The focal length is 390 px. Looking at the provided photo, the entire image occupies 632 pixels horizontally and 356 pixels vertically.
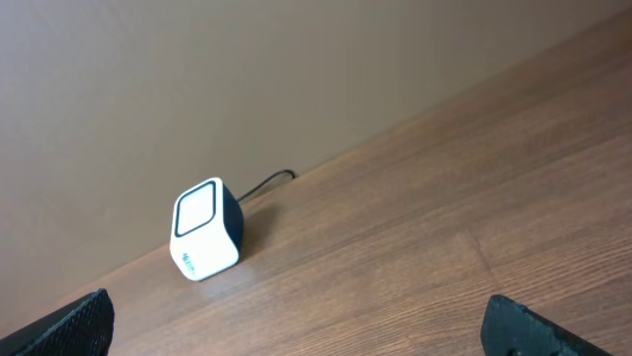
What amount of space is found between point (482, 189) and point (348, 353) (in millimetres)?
205

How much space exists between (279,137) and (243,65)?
124 mm

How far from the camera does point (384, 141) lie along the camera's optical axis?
58.2 centimetres

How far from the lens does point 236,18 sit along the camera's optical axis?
52.7cm

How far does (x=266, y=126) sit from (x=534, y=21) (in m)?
0.413

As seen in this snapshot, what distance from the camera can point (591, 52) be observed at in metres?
0.492

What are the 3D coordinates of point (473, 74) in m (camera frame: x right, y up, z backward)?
(0.233, 0.155, -0.578)

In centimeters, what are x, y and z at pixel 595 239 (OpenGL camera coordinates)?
(20.0, -4.4, -28.4)

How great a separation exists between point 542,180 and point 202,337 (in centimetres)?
37.9

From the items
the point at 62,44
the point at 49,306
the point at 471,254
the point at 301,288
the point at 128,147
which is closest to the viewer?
the point at 471,254

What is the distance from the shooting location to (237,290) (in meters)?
0.463

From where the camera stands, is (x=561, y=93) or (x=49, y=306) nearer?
(x=561, y=93)

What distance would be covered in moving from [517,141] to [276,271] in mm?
304

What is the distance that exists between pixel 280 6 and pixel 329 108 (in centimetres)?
16.3

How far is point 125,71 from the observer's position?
1.819 ft

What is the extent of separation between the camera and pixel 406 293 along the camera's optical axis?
331mm

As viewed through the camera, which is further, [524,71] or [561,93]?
[524,71]

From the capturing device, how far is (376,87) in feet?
1.910

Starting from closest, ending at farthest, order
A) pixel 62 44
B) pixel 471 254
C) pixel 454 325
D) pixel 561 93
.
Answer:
pixel 454 325 → pixel 471 254 → pixel 561 93 → pixel 62 44

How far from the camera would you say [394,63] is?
56.7 cm

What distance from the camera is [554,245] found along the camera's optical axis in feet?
0.974

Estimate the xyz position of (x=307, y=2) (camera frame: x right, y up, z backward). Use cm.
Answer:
(-1.2, 24.0, -52.1)

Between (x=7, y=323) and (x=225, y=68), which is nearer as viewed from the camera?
(x=225, y=68)
